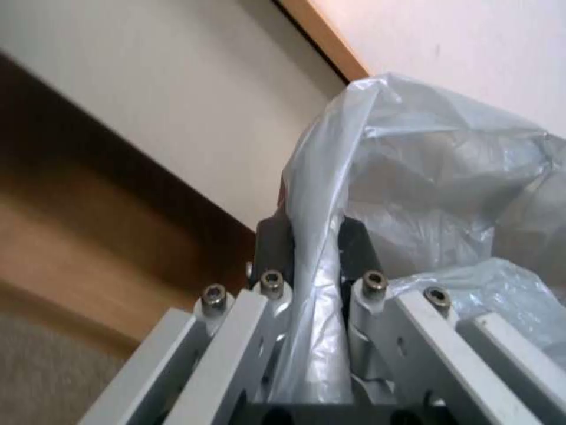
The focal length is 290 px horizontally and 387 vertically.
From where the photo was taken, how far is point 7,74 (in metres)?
0.423

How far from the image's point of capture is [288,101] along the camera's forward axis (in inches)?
9.44

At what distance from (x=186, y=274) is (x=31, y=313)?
20.3cm

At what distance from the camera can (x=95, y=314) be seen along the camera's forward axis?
0.367 m

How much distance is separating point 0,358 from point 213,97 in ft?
1.175

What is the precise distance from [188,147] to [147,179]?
34.4 centimetres

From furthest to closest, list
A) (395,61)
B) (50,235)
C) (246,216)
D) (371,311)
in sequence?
(395,61)
(50,235)
(246,216)
(371,311)

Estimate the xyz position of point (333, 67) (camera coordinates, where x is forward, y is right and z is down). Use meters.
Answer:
(0.228, 0.039, -0.086)

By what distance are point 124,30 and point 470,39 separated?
0.591m

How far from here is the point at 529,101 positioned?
1.952 ft

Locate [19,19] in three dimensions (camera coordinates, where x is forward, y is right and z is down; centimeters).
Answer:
(20.3, -18.9, -10.3)

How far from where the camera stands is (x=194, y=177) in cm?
27.0

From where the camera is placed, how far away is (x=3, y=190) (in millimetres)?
370

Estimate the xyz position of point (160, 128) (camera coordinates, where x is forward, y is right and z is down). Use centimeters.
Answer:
(24.6, -10.6, -5.4)

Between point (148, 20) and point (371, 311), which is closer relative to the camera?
point (371, 311)

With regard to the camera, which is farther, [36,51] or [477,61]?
[477,61]

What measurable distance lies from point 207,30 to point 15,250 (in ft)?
1.081

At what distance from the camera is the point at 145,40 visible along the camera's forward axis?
213mm

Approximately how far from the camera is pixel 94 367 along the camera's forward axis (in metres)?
0.389

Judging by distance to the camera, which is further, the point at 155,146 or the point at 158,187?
the point at 158,187

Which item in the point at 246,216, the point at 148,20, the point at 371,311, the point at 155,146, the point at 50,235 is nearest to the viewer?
the point at 371,311

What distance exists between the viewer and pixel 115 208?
0.468 meters

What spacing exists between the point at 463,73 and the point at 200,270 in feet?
1.906
